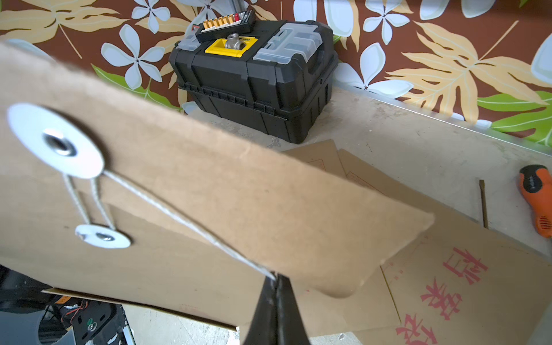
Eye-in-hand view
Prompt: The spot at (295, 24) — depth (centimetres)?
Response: 41.9cm

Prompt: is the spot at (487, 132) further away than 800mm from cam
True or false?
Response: false

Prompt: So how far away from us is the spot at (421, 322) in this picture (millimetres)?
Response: 263mm

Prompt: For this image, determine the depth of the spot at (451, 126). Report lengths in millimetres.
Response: 418mm

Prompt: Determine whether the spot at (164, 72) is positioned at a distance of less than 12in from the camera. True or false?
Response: false

